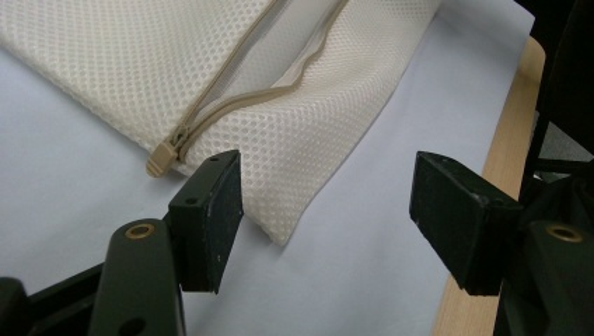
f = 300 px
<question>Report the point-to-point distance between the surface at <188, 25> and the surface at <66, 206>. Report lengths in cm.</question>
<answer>11.0</answer>
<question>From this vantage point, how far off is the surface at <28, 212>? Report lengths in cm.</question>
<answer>12.7</answer>
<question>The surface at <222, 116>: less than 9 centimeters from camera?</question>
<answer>no</answer>
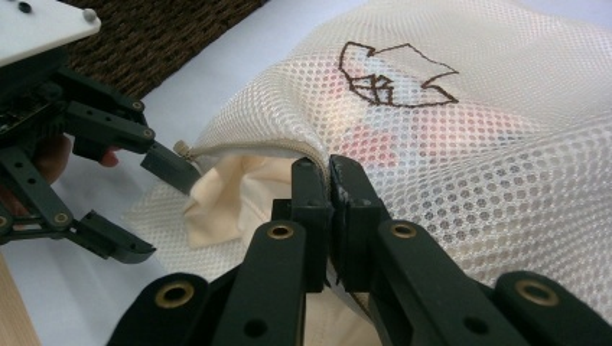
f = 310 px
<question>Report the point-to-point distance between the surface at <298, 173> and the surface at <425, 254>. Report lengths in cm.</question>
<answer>4.7</answer>
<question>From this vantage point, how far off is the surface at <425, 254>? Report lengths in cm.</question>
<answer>6.6</answer>
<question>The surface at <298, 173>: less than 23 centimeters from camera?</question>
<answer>yes</answer>
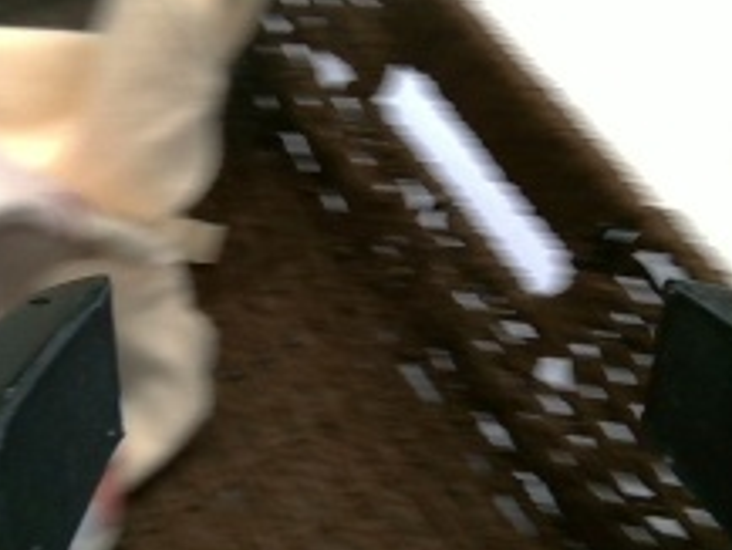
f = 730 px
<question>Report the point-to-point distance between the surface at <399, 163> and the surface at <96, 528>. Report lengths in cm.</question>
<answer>14.1</answer>
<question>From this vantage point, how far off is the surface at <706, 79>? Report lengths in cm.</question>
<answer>37.0</answer>
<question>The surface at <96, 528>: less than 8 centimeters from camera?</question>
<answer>no</answer>
